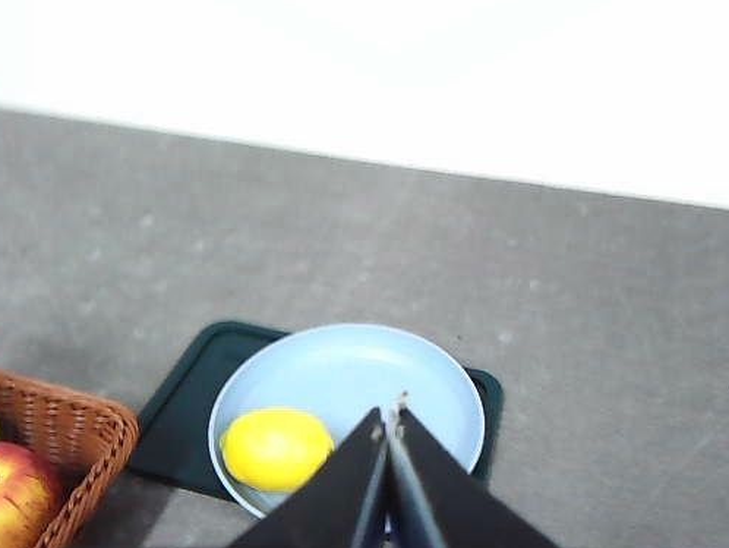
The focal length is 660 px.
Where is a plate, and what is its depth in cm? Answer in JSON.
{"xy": [337, 371], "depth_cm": 54.4}
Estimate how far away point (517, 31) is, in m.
0.708
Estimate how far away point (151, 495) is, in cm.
47.0
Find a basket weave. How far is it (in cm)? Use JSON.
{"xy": [82, 434], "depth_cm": 45.9}
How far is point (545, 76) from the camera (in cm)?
72.9
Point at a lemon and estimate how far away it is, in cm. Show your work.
Position in the image: (275, 446)
Endpoints: (240, 480), (308, 413)
Size in pixels = √((308 - 240)² + (480 - 413)²) = 95 px
Actual size ≈ 6.1 cm
Distance from the camera = focal length × actual size / size in pixels = 660 × 6.1 / 95 = 42.4 cm
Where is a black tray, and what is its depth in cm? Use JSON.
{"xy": [170, 453], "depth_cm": 49.2}
